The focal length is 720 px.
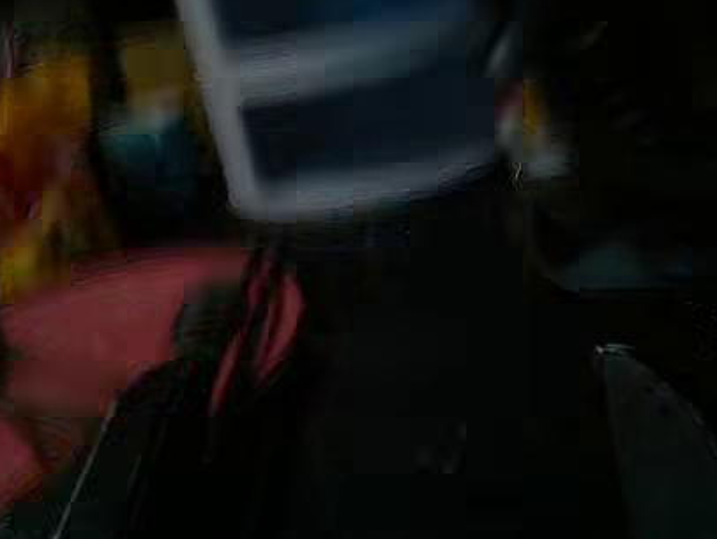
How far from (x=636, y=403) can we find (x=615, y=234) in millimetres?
248

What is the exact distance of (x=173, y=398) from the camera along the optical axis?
8.9cm

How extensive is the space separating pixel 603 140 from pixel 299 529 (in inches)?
7.36

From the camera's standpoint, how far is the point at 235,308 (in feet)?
1.100

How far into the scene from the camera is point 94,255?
1.599ft

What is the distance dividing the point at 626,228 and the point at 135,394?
27.9 centimetres

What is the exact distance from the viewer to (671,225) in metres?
0.307

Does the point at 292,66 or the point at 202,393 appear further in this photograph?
the point at 292,66

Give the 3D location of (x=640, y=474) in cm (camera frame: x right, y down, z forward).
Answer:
(3.7, 2.7, 9.3)

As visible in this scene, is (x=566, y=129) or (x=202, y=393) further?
(x=566, y=129)

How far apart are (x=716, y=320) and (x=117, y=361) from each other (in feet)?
0.795

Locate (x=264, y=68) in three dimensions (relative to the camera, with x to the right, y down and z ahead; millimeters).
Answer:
(-65, -139, 490)

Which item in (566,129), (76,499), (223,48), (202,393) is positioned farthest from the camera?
(223,48)

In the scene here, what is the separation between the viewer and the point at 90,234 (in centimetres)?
49.1

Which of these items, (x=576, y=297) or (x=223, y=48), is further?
(x=223, y=48)

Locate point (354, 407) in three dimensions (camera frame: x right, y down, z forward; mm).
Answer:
(-2, 52, 273)

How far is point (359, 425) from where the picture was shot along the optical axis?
0.262m

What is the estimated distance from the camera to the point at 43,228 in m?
0.462

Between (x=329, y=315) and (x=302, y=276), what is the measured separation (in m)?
0.067

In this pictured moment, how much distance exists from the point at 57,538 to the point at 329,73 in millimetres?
455

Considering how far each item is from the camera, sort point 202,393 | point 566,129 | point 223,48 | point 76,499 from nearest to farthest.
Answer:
1. point 76,499
2. point 202,393
3. point 566,129
4. point 223,48

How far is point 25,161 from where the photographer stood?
1.502 ft

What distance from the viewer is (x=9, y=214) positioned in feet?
1.484
